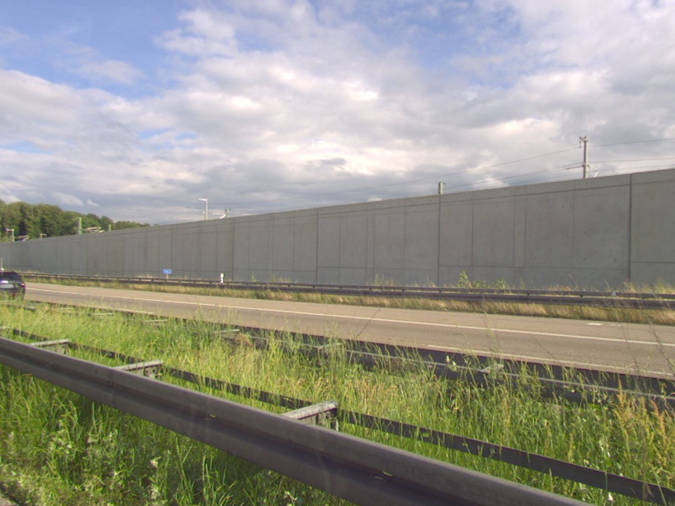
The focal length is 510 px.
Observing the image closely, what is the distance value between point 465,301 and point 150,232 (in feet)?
131

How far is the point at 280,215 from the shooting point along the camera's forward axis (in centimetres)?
3842

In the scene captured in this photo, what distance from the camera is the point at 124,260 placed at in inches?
2214

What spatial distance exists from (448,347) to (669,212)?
52.1ft

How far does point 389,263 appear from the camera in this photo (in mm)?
30967

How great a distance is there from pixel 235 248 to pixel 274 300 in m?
14.7

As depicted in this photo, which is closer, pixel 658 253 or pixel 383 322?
pixel 383 322

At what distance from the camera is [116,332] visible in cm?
749

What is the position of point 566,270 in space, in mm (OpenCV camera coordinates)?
(10872, 809, 23443)

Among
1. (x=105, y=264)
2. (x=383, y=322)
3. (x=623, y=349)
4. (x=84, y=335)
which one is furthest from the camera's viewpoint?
(x=105, y=264)

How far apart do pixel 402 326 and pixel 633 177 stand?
14108 millimetres

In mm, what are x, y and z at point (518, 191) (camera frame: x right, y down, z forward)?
(9160, -3033, 25226)

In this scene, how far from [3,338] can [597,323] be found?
15.3m

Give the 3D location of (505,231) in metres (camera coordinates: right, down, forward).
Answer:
(8.67, -1.08, 25.72)

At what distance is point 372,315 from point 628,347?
9742 millimetres

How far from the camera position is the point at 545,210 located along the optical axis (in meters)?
24.2

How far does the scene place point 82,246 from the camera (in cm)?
6414

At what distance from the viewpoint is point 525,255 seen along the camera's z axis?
24912mm

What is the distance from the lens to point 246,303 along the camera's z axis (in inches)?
1041

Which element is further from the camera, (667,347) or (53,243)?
(53,243)

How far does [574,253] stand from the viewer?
912 inches

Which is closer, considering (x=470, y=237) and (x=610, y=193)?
(x=610, y=193)

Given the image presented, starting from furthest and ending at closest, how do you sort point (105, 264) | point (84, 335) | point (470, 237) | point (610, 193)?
1. point (105, 264)
2. point (470, 237)
3. point (610, 193)
4. point (84, 335)
